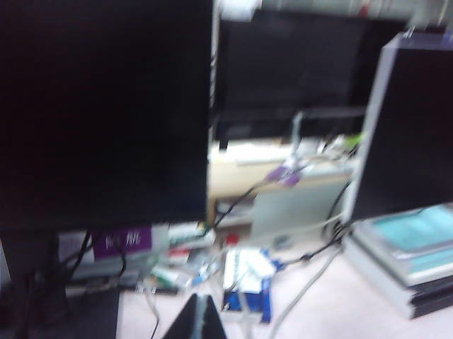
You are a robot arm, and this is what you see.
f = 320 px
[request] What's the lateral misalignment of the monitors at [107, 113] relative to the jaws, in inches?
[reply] 5.4 inches to the left.
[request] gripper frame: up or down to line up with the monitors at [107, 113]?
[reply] Down.
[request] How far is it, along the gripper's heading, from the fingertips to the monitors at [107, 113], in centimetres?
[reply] About 29.0 centimetres.
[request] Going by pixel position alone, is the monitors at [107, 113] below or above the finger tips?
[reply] Above.
